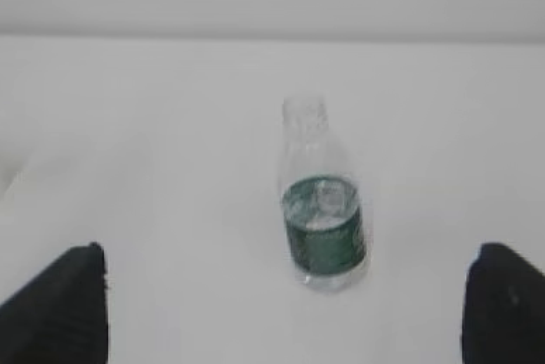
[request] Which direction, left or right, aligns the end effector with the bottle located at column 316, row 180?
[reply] right
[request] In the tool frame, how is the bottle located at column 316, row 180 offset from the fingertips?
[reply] 31 millimetres to the right; 161 millimetres down; 318 millimetres forward
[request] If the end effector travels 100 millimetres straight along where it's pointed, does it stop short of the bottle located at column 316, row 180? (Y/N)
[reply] Y
